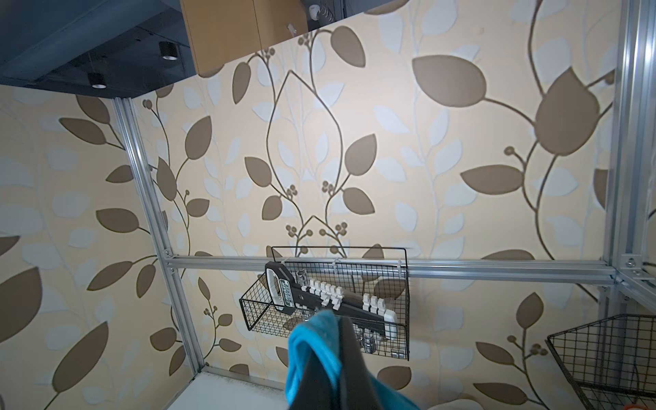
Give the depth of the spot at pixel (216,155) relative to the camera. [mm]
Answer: Looks like 679 mm.
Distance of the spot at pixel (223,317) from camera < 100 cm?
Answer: yep
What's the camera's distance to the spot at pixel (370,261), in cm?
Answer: It's roughly 57.8 cm from the lens.
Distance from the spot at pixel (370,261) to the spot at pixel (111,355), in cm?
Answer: ~81.5 cm
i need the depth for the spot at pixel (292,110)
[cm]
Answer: It's about 57.2 cm away.
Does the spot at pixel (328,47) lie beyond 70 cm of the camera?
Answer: nope
